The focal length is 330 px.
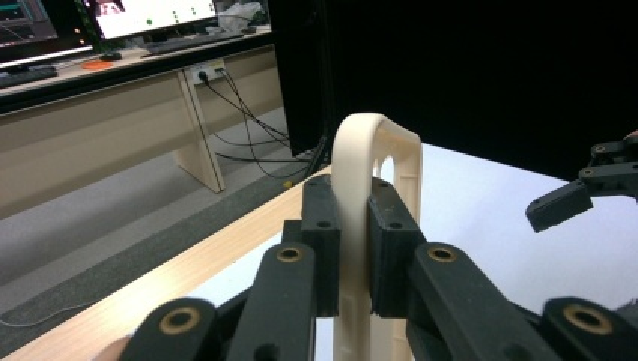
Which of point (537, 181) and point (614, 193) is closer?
point (614, 193)

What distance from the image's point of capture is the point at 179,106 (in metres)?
1.540

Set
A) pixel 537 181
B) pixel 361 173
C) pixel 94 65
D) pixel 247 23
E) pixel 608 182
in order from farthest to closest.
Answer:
pixel 247 23 > pixel 94 65 > pixel 537 181 > pixel 608 182 > pixel 361 173

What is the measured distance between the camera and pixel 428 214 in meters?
0.436

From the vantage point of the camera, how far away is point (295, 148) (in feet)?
5.471

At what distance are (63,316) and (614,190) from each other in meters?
1.644

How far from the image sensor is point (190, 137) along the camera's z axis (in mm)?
1637

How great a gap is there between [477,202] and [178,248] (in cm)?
138.2

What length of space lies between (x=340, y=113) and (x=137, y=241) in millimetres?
1150

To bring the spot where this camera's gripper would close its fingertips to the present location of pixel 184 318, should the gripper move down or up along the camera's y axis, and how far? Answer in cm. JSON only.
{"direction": "down", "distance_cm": 1.7}

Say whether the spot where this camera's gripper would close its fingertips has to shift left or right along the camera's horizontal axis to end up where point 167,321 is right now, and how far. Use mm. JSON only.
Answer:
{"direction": "left", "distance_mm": 35}

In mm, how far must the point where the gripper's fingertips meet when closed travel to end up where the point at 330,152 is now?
1526

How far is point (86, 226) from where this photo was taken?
1753 mm

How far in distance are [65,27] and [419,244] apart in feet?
6.373

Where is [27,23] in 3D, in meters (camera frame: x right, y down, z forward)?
(-1.236, -0.672, 1.382)

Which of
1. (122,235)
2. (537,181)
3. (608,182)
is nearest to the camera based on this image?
(608,182)

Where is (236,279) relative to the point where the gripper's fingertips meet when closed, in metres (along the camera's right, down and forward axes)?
(-0.105, 0.107, 0.267)

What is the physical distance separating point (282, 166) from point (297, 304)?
6.504 ft

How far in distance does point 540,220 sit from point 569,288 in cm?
14.6

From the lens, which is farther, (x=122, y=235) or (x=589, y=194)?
(x=122, y=235)

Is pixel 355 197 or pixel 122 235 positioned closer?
pixel 355 197

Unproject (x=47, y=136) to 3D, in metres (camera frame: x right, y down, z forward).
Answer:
(-1.053, -0.175, 1.257)

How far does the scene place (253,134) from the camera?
2398 mm

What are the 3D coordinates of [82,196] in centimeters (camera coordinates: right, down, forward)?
(-148.6, 9.5, 203.4)

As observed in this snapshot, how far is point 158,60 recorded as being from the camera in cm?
100.5

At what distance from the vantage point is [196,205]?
1.772m

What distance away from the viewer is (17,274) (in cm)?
148.9
